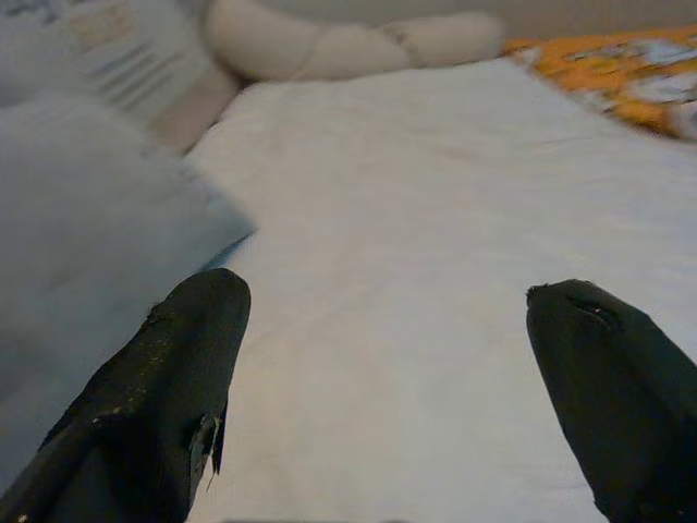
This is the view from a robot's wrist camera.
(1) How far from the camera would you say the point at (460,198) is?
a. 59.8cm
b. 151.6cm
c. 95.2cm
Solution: a
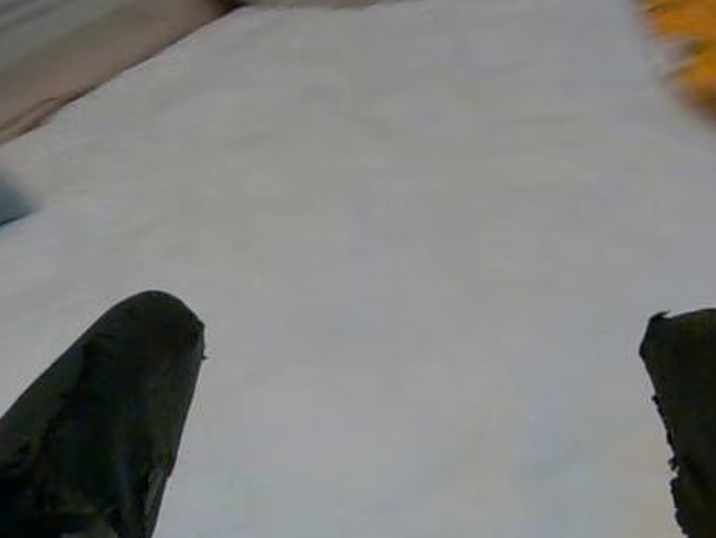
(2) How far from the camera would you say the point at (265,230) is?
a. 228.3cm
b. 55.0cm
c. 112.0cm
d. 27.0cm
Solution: b
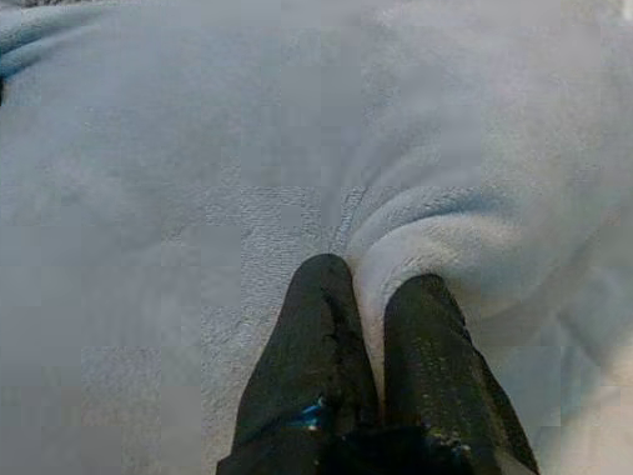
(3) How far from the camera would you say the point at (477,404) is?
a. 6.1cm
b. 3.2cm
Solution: a
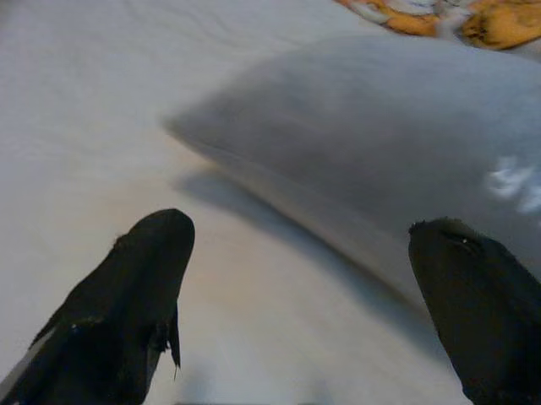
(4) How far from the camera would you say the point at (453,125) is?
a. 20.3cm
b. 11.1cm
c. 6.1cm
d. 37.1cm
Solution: a
